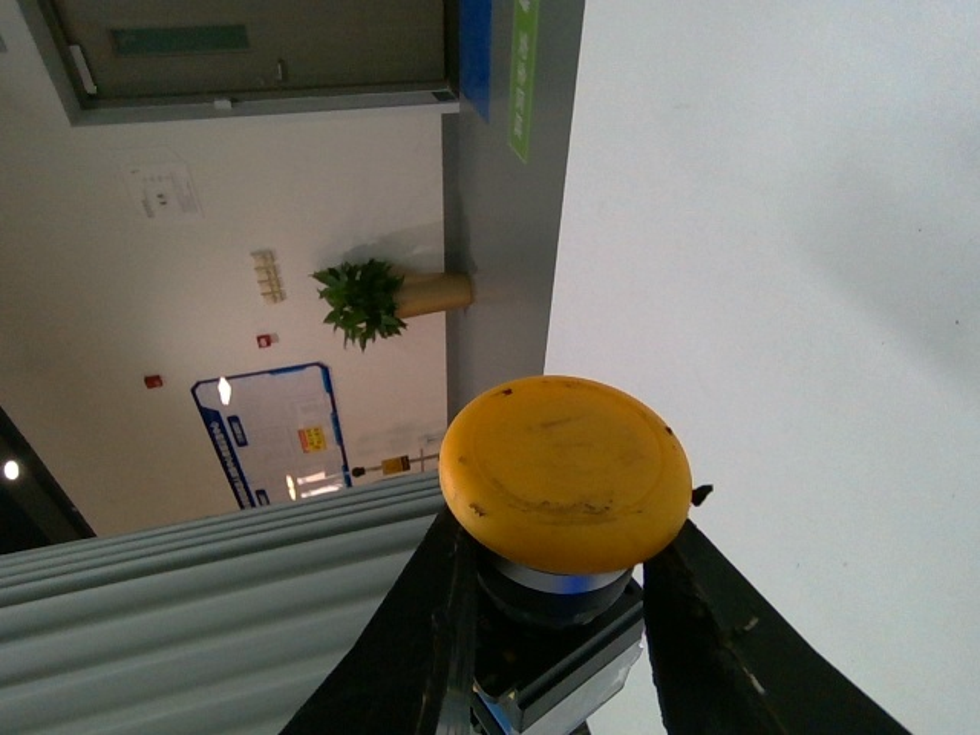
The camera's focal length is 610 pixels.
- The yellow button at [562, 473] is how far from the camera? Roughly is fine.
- approximately 8cm
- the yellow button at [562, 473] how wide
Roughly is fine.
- approximately 3cm
